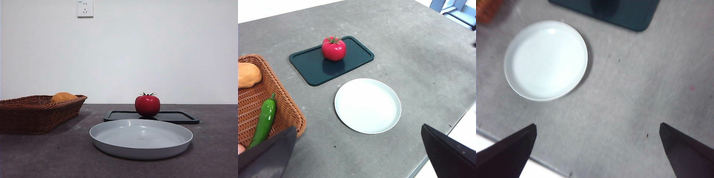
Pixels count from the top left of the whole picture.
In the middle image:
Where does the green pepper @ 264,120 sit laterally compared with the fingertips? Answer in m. It comes to 0.211 m to the left.
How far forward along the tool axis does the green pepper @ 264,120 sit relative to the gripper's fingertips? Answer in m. 0.219 m in the pointing direction.
